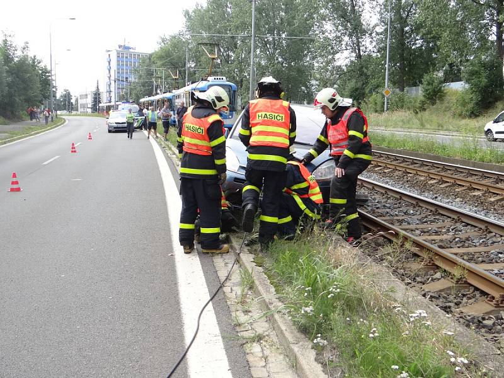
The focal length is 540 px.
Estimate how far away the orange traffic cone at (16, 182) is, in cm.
1092.2
